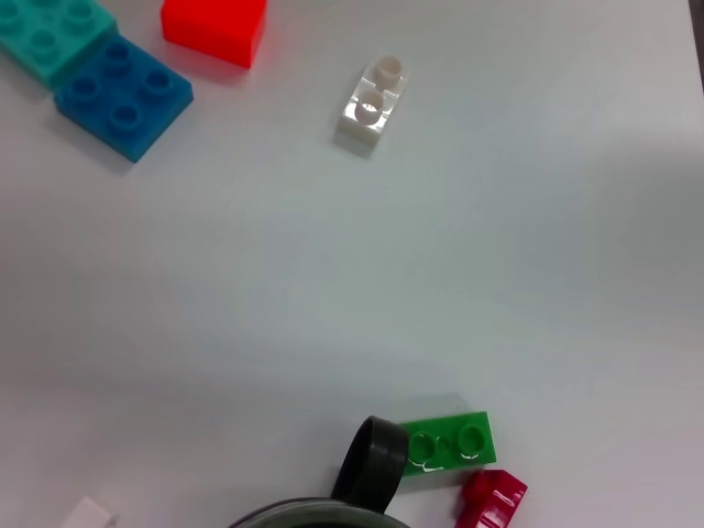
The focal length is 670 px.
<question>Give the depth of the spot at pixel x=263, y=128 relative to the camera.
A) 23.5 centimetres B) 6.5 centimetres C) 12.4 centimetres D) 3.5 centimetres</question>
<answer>A) 23.5 centimetres</answer>
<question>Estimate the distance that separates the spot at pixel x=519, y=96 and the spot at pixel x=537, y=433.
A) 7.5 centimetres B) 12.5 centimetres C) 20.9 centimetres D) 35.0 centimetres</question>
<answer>B) 12.5 centimetres</answer>
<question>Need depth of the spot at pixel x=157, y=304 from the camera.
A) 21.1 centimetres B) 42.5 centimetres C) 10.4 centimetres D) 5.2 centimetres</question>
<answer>A) 21.1 centimetres</answer>
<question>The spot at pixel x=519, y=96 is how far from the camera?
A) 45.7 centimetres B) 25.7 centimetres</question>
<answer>B) 25.7 centimetres</answer>
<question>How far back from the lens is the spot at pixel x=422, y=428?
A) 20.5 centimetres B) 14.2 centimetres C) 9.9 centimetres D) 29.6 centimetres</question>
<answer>A) 20.5 centimetres</answer>
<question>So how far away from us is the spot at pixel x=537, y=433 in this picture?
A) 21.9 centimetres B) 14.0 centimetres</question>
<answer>A) 21.9 centimetres</answer>
